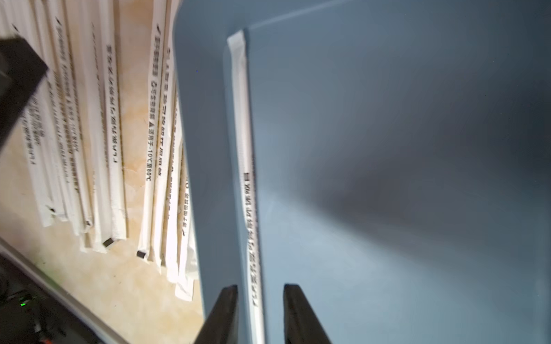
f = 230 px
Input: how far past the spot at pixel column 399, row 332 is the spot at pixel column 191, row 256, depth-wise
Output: Approximately 4.2 centimetres
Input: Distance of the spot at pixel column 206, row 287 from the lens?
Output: Approximately 14.0 centimetres
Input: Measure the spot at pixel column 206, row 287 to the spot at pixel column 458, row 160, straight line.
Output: Approximately 15.6 centimetres
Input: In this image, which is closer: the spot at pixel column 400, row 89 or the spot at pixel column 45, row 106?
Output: The spot at pixel column 400, row 89
